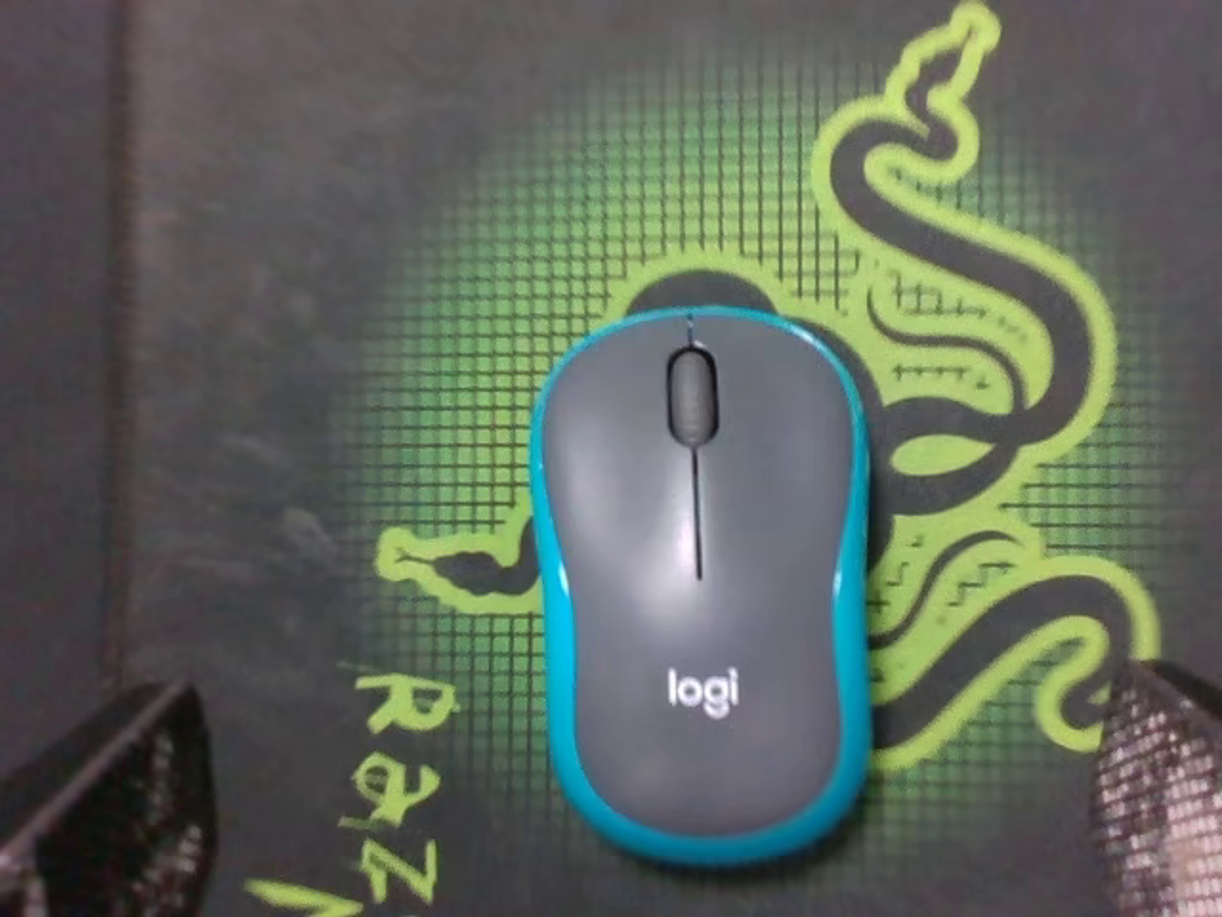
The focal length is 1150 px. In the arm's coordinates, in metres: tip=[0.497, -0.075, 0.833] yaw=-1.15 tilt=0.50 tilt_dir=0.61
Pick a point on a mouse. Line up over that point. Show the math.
Mouse: pixel (701, 449)
Spot straight below the gripper: (674, 700)
Error right in the picture ≈ 0.005 m
Error up in the picture ≈ 0.039 m
Picture right, in the arm's axes = (cos(yaw), sin(yaw)) = (cos(-1.15), sin(-1.15)) = (0.408, -0.913)
Picture up, in the arm's axes = (-sin(yaw), cos(yaw)) = (0.913, 0.408)
Move = error right × picture right + error up × picture up = 0.005 × (0.408, -0.913) + 0.039 × (0.913, 0.408) = (0.038, 0.011) m
Target = tip + move = (0.497, -0.075) + (0.038, 0.011) = (0.535, -0.064) m
Distance to move = √(0.038² + 0.011²) = 0.040 m
Lined up before the move (within 0.02 m)? 0.040 ≥ 0.02, so no
